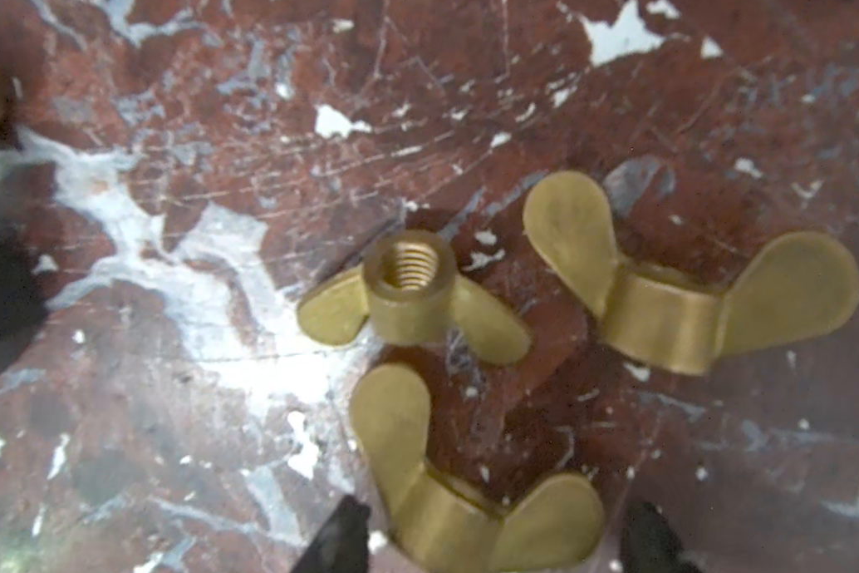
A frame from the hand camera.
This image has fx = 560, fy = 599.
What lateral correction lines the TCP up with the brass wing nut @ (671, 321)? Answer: 0.028 m right
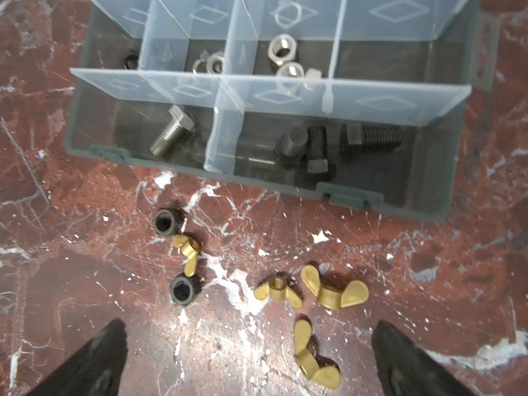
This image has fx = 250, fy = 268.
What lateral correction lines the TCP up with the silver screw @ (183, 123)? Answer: 0.053 m left
